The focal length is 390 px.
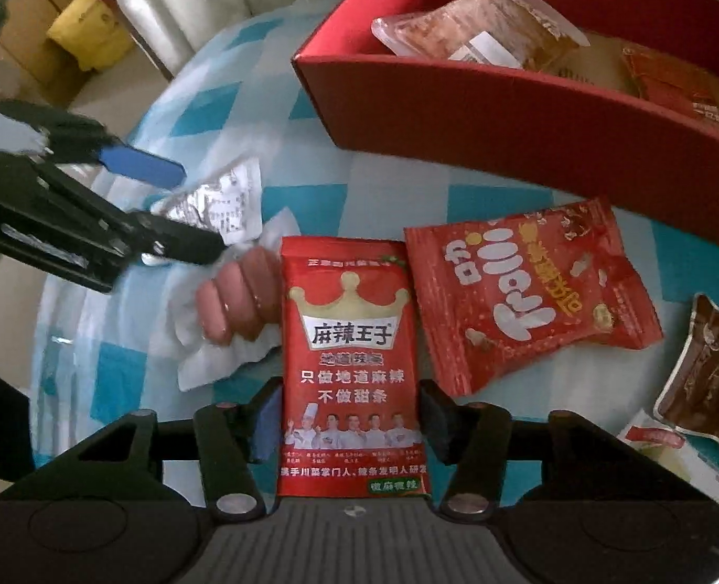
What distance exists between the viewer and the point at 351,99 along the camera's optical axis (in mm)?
181

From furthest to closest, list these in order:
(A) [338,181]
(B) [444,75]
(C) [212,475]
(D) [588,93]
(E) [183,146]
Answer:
(E) [183,146], (A) [338,181], (B) [444,75], (D) [588,93], (C) [212,475]

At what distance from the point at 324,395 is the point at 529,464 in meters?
0.093

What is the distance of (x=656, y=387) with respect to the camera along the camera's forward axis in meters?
0.137

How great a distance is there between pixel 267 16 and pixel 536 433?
42.5 centimetres

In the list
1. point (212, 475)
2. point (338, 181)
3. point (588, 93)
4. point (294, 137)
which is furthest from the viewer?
point (294, 137)

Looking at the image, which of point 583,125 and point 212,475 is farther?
point 583,125

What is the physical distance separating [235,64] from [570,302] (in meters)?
0.323

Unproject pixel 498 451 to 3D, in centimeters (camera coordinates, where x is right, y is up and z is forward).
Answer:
(2.9, -3.3, 7.2)

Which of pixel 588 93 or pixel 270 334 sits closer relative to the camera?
pixel 588 93

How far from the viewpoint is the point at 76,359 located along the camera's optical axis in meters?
0.230

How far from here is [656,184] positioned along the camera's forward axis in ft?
0.453

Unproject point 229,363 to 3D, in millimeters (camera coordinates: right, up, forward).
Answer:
(-65, -36, 187)

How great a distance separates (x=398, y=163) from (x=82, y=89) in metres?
1.652

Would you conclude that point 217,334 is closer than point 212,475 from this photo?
No

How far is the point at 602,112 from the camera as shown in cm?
12.2

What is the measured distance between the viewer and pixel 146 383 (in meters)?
0.205

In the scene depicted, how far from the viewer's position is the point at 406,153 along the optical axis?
207 millimetres

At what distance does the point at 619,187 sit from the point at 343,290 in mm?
143

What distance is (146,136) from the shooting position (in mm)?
288

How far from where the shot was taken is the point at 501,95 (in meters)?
0.141

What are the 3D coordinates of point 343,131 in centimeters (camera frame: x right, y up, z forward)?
(-0.9, 9.1, 20.9)

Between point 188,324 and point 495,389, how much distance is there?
168 millimetres
